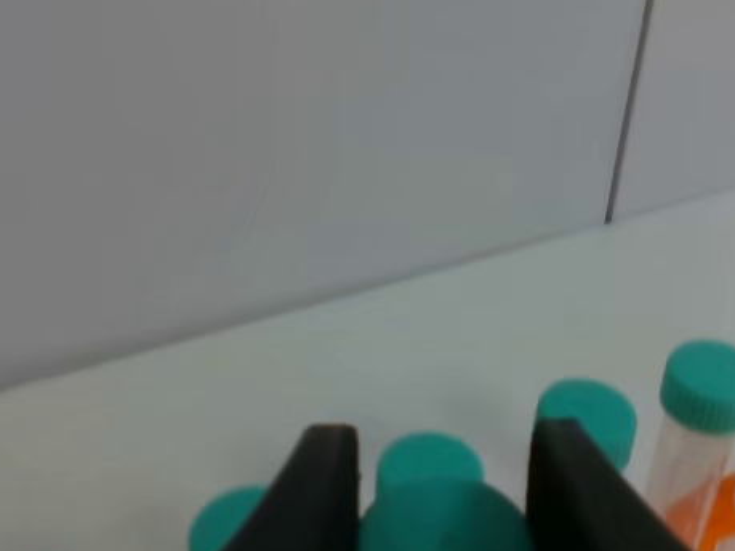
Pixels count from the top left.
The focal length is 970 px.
**Question:** In the actual world, the spot at (633,152) is how far from the spot at (111,271), in centimeters? Tell me briefly.
**Answer:** It's about 24.6 cm.

**Question:** How distant is the spot at (626,141) from the spot at (519,500), in centimeters? Tell me briefly.
**Answer:** Best guess: 19.9 cm.

**Question:** the spot at (253,470) further from lens than the spot at (626,141)
Answer yes or no.
**Answer:** no

**Question:** From where this photo was taken, how far away is the spot at (103,157), in centimeters? Tell me briefly.
**Answer:** The spot at (103,157) sits about 33.7 cm away.

**Question:** If you measured from the camera, would the spot at (111,271) or the spot at (564,265) be closer? Tell me briefly.
**Answer:** Should be the spot at (111,271).

**Question:** Is the spot at (633,152) further back in the scene than the spot at (519,500)? Answer yes or no.
**Answer:** yes

